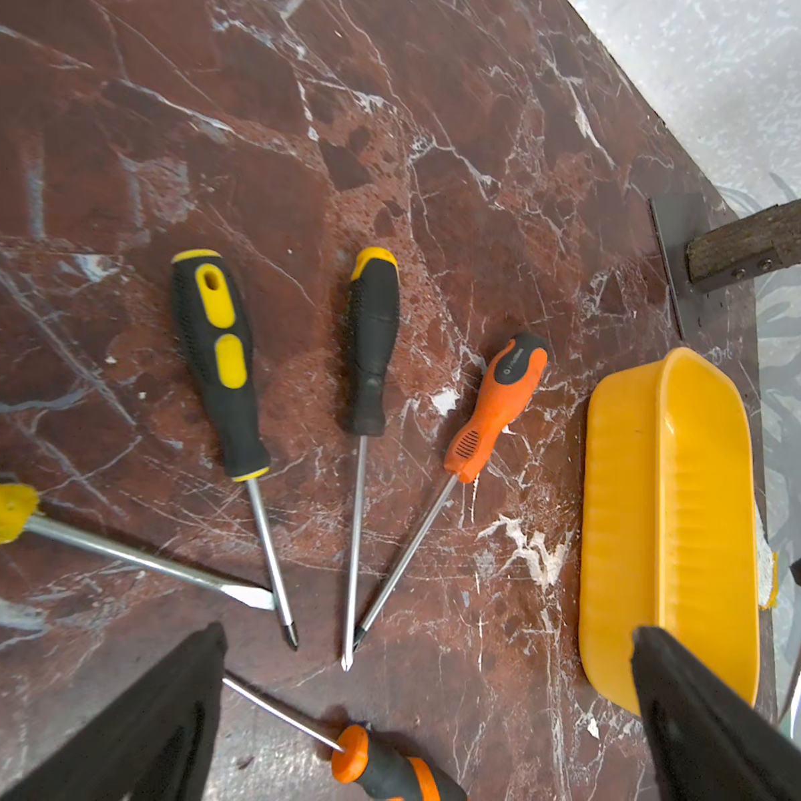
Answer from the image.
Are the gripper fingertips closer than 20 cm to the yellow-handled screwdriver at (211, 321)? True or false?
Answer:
True
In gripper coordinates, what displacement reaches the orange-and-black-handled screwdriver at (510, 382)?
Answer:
5.0 cm to the right / 2.2 cm down / 17.5 cm forward
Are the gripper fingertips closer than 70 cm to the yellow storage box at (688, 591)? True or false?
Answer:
True
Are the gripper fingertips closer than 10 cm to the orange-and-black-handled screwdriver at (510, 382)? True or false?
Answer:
False
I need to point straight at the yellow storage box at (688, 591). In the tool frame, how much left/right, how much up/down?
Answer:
22.6 cm to the right / 22.4 cm down
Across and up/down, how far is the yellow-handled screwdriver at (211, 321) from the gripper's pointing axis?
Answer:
7.8 cm to the left / 3.7 cm up
